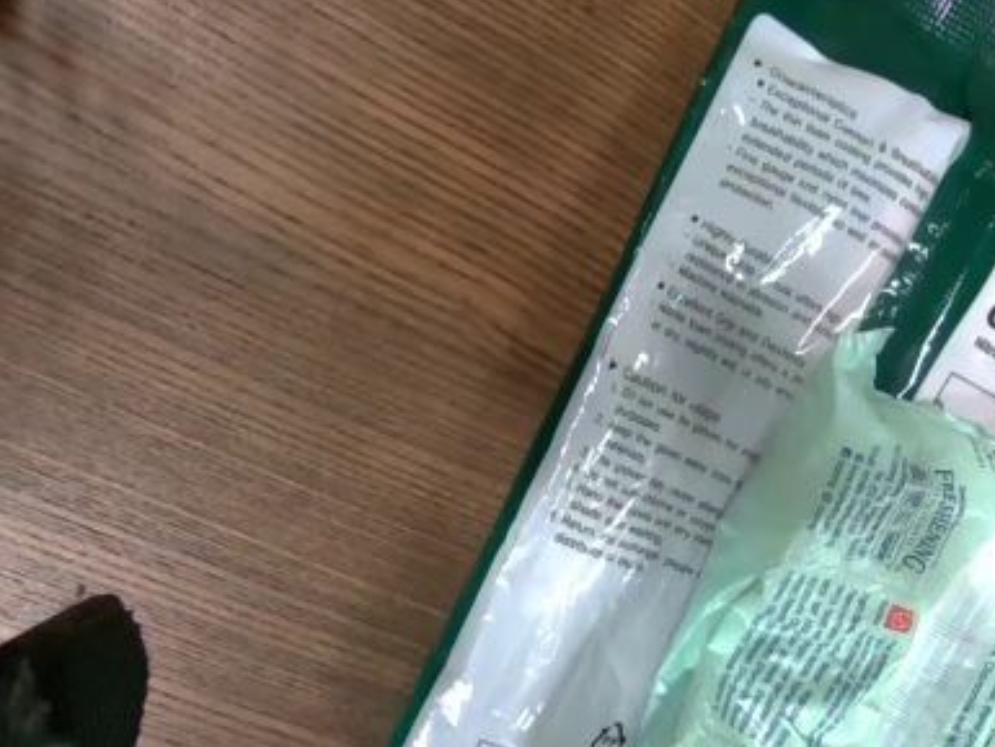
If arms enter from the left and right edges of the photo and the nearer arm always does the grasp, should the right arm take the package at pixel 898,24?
yes
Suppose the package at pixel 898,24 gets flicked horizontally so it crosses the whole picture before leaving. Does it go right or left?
left
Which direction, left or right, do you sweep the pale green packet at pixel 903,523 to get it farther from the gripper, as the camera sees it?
right
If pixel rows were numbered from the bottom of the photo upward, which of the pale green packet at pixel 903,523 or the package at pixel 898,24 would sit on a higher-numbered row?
the package
